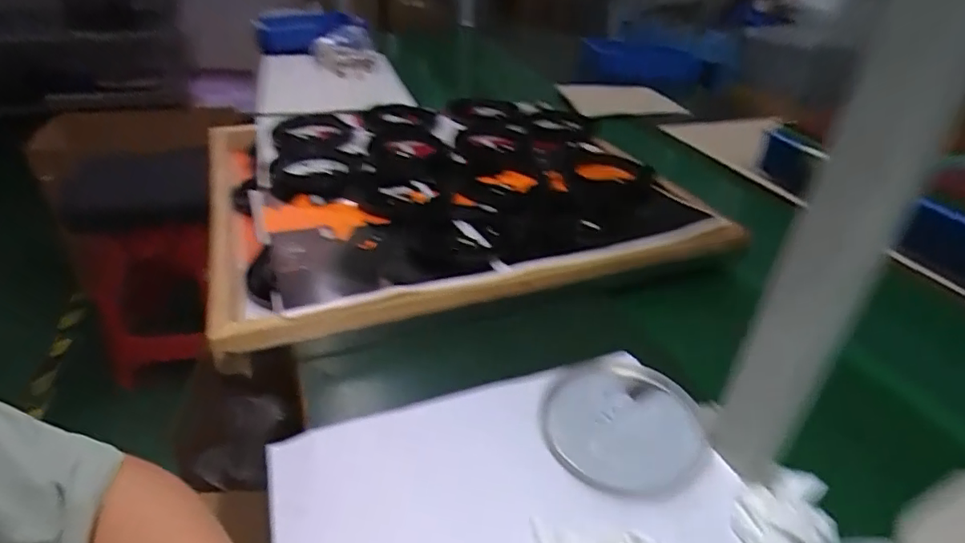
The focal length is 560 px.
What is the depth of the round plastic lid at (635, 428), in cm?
46.2
